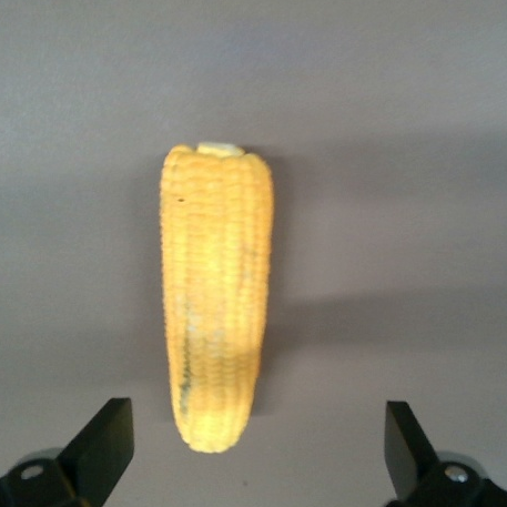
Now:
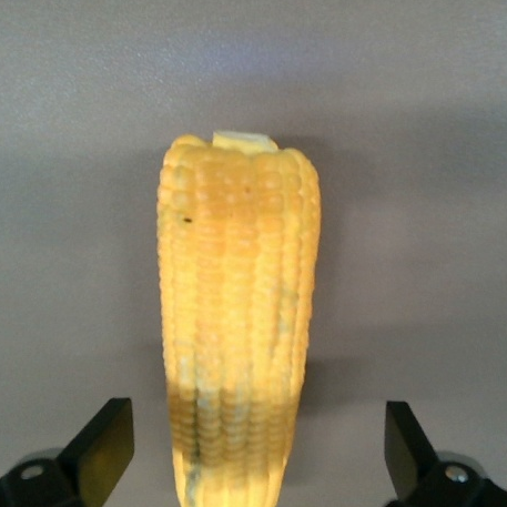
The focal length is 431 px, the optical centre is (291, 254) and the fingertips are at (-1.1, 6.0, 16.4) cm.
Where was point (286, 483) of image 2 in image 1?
[254, 413]
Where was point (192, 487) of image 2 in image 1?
[184, 397]
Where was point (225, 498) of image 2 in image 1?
[208, 420]
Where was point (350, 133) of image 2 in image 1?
[299, 144]
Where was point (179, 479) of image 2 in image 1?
[175, 393]
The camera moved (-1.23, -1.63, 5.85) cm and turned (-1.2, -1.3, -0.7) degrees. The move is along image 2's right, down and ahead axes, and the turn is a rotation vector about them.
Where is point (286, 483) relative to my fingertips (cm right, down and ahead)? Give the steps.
Match in image 1: (254, 413)
Lens distortion: small
With the camera's turn undone = (254, 413) rotated by (1.2, 1.3, 0.7) degrees = (262, 402)
Disparity in y = 402 - 483 = -81 px
Pixels from centre = 402 - 254 = 148 px
Depth = (focal length · move down - pixels from centre · move ahead) / disparity = (431 · (-1.63) - 148 · 5.85) / (-81) = (-702.53 - 865.8) / (-81) = -1568.33 / (-81) = 19.4 cm
Right of the camera = (x - centre x) · depth / focal length = (286 - 291) · 19.4 / 431 = -0.2 cm
Down from the camera = (y - centre y) · depth / focal length = (483 - 254) · 19.4 / 431 = 10.3 cm
From the fingertips = (right, down, depth) - fingertips = (-0.2, 10.3, 19.4) - (-1.1, 6.0, 16.4) = (0.9, 4.3, 3.0) cm
Between the fingers? no
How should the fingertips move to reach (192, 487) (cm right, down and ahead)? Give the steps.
Match in image 1: (184, 397)
Lens distortion: small
With the camera's turn undone = (184, 397) rotated by (1.2, 1.3, 0.7) degrees = (193, 385)
Disparity in y = 385 - 487 = -102 px
Pixels from centre = 385 - 254 = 131 px
Depth = (focal length · move down - pixels from centre · move ahead) / disparity = (431 · (-1.63) - 131 · 5.85) / (-102) = (-702.53 - 766.35) / (-102) = -1468.88 / (-102) = 14.4 cm
Right of the camera = (x - centre x) · depth / focal length = (192 - 291) · 14.4 / 431 = -3.3 cm
Down from the camera = (y - centre y) · depth / focal length = (487 - 254) · 14.4 / 431 = 7.8 cm
From the fingertips = (right, down, depth) - fingertips = (-3.3, 7.8, 14.4) - (-1.1, 6.0, 16.4) = (-2.2, 1.8, -2.0) cm
Between the fingers? maybe
